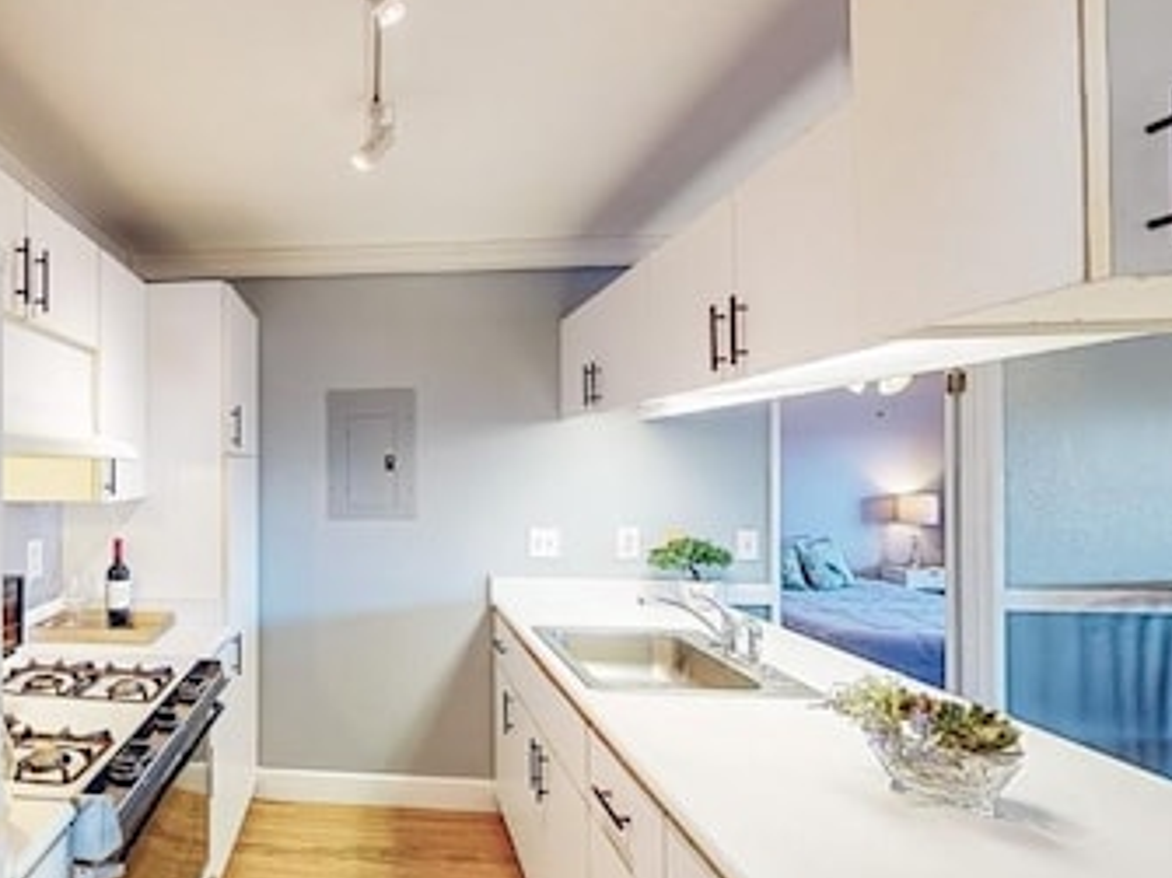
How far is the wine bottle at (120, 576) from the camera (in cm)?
277.1
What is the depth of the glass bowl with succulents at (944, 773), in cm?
124.9
